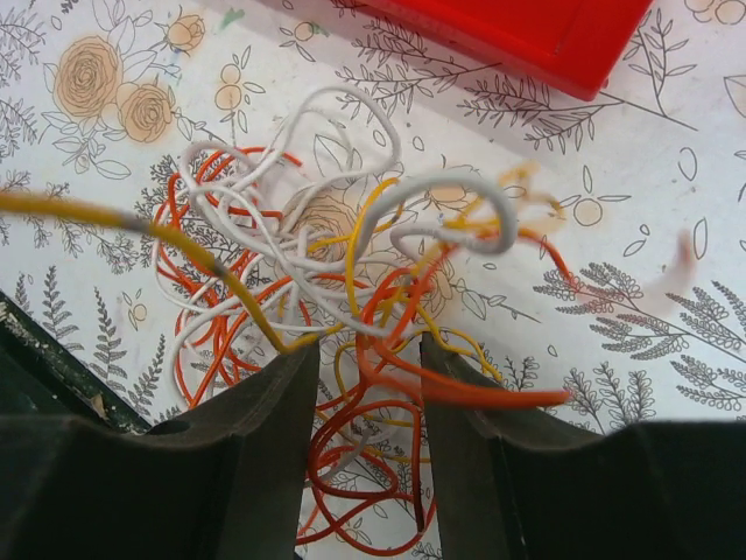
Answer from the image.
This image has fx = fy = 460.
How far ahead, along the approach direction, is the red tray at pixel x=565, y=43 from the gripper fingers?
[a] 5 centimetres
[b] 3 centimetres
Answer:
a
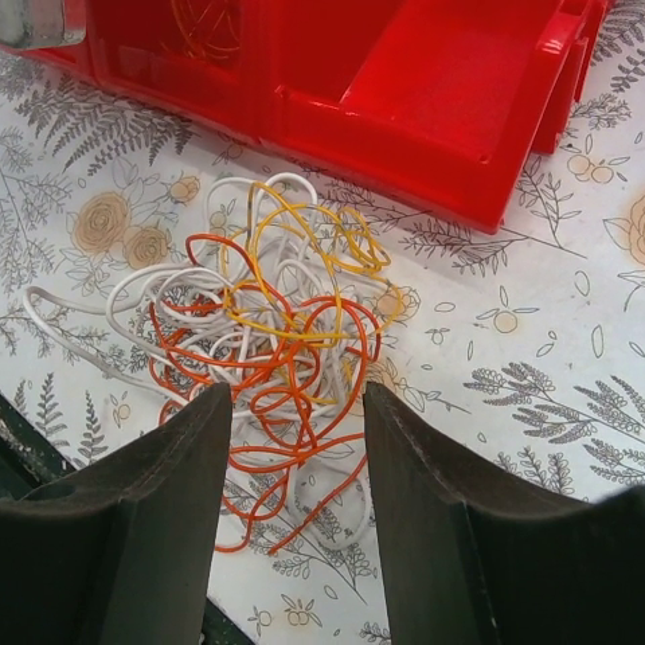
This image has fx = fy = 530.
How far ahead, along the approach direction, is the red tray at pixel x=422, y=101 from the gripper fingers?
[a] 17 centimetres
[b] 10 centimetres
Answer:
a
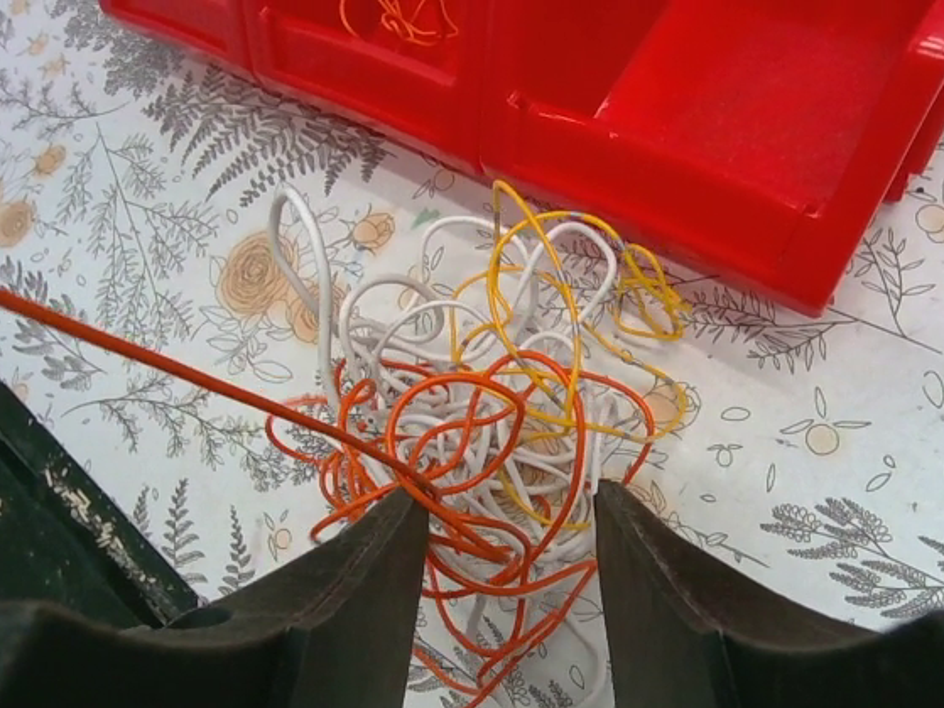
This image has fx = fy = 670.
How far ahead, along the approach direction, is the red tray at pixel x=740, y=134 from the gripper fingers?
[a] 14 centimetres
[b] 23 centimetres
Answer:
a
